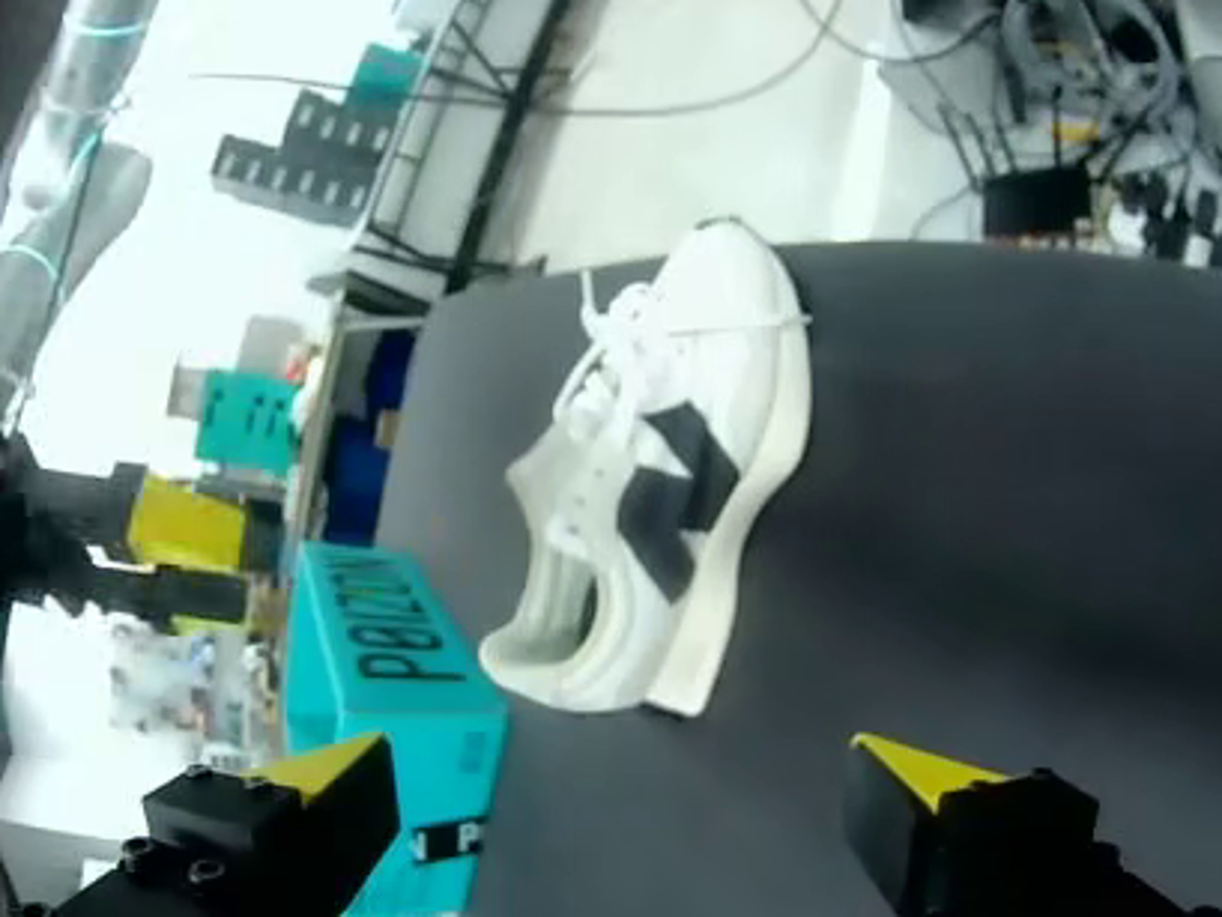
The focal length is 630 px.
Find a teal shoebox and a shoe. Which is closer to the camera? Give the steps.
Teal shoebox: at (377, 658), depth: about 55.2 cm
Shoe: at (676, 425), depth: about 31.6 cm
Comparison: 31.6 < 55.2
Closer to the camera: shoe
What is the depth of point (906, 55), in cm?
72.0
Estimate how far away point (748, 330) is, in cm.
30.8
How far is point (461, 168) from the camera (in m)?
2.91
